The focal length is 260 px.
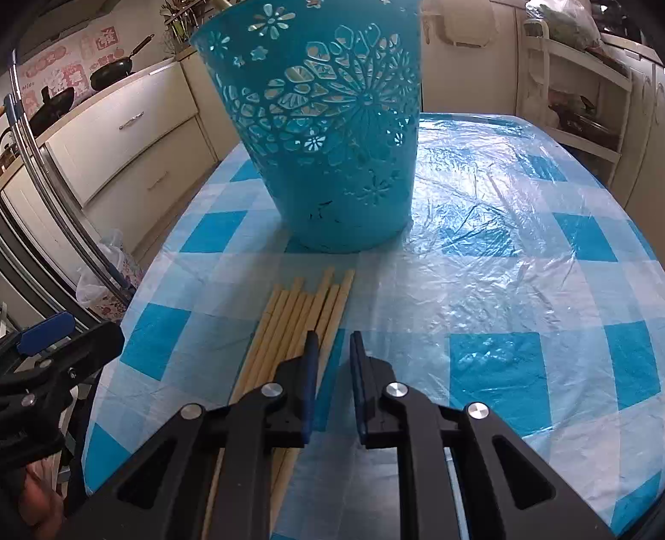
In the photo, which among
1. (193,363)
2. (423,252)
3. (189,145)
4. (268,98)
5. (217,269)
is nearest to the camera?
(268,98)

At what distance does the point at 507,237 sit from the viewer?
0.512 feet

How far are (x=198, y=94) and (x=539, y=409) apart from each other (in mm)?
1519

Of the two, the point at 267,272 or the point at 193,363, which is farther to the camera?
the point at 267,272

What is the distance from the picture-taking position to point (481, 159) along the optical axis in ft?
0.747

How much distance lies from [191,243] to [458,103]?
97.9cm

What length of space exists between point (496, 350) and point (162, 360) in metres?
0.200

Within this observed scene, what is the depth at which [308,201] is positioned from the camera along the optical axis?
0.471 feet

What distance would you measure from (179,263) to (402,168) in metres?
0.194

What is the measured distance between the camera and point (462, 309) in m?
0.131

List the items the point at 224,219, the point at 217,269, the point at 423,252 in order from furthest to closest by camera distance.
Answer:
1. the point at 224,219
2. the point at 217,269
3. the point at 423,252

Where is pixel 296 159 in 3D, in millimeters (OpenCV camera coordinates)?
(-18, -54, 121)

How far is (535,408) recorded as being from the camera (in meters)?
0.084

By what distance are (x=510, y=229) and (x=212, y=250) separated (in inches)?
9.37

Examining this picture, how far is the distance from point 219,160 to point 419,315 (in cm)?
152.9

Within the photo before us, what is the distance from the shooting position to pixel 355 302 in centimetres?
14.8

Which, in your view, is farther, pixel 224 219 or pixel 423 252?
pixel 224 219

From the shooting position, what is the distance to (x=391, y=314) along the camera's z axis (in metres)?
0.139

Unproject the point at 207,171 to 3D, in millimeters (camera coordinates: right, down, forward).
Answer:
(-700, -555, 1280)

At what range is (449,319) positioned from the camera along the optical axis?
12.9 centimetres

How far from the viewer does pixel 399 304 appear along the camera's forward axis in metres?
0.141

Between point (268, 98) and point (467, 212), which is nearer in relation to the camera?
point (268, 98)

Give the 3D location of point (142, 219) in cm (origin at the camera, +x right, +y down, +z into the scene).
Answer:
(-86.0, -23.5, 94.7)
